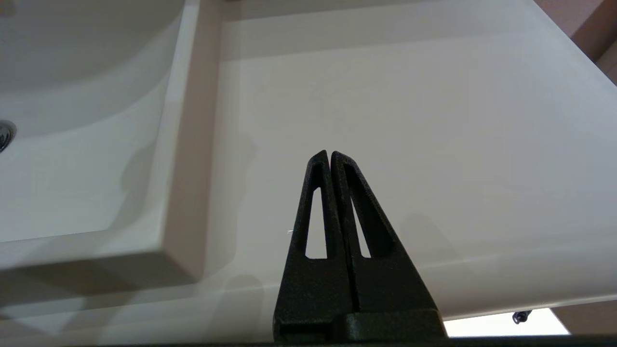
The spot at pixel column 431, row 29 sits thirty-four centimetres from the camera.
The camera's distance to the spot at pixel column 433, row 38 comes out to thirty-three centimetres.
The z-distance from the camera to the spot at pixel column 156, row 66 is thirty-seven centimetres.
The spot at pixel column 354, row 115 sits twenty-eight centimetres from the camera.
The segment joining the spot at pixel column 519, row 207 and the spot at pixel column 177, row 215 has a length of twenty-four centimetres.
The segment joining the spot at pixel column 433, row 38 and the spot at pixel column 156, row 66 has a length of thirty-one centimetres.
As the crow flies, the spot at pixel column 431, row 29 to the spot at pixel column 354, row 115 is fifteen centimetres.
